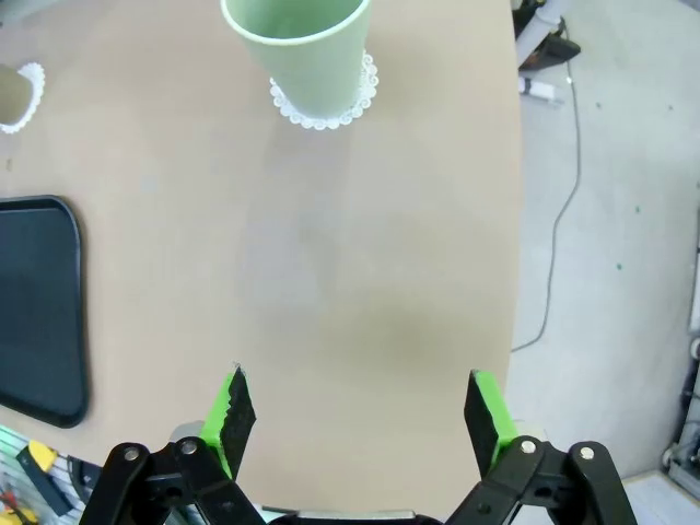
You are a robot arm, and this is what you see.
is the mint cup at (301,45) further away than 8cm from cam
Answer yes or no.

Yes

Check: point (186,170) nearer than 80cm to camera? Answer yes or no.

Yes

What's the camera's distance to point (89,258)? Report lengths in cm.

35.2

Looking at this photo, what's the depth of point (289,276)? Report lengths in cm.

34.8

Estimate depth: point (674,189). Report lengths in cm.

106.8

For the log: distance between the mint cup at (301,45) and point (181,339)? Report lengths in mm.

286

